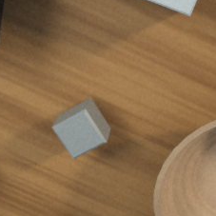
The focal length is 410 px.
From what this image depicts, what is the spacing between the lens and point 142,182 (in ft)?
0.794

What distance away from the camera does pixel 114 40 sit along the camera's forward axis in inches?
8.48

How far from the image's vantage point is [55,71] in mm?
225

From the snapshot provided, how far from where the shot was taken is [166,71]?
0.715ft

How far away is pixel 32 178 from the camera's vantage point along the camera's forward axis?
250 mm

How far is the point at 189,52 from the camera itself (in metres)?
0.213

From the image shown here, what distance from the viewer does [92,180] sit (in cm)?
24.5

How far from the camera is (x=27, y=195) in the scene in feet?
0.834
